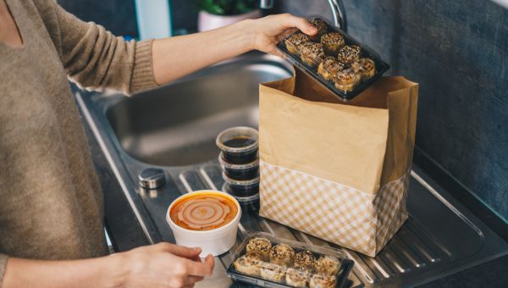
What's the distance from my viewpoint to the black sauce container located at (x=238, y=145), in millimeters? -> 1532
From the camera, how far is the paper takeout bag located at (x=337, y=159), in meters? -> 1.347
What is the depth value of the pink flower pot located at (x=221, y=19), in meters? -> 2.051
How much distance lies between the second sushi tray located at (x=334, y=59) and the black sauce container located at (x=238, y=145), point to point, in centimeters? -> 25.4
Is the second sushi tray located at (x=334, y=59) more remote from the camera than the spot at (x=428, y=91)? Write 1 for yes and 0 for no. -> 0
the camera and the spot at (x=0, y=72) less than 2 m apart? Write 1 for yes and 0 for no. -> 1
